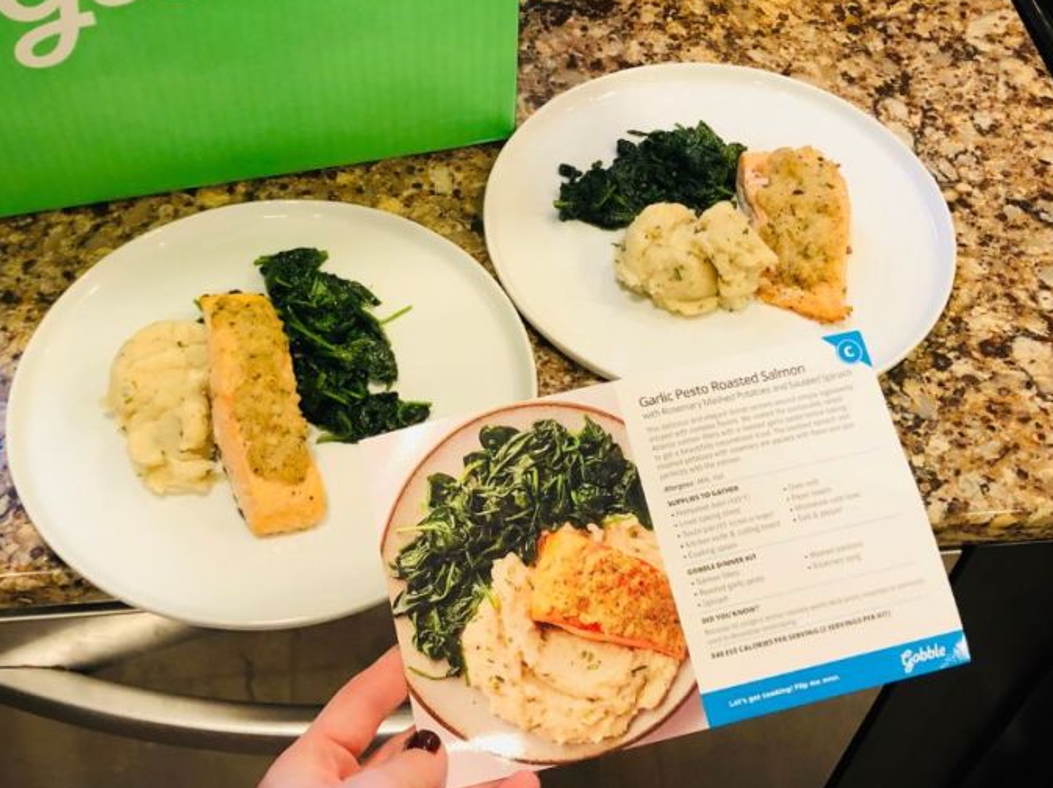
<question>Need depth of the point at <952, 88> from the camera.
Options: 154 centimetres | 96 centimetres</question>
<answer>96 centimetres</answer>
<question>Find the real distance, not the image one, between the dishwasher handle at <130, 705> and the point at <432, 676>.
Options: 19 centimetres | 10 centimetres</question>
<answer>19 centimetres</answer>
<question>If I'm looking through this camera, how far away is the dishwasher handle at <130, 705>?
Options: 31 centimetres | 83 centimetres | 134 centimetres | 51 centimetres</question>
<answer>83 centimetres</answer>
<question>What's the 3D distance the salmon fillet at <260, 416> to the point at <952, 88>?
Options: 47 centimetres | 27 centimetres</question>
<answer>47 centimetres</answer>
